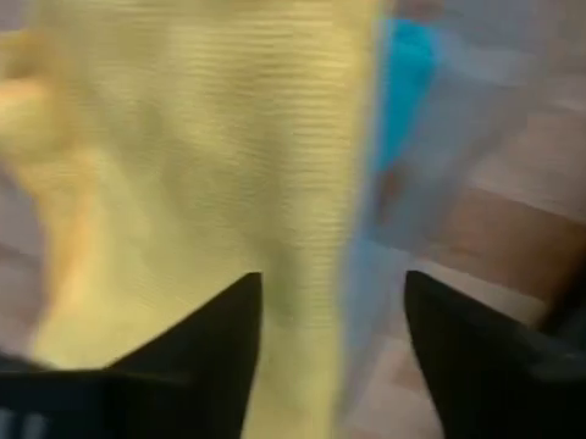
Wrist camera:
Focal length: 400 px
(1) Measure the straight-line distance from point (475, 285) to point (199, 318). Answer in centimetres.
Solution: About 18.0 cm
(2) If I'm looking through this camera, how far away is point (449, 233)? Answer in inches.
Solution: About 7.9 in
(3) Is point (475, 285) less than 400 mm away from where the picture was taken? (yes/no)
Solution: Yes
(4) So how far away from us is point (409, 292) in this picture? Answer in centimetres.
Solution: About 10.0 cm
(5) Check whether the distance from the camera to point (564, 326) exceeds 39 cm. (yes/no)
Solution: No
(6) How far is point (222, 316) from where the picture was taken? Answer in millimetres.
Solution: About 77 mm
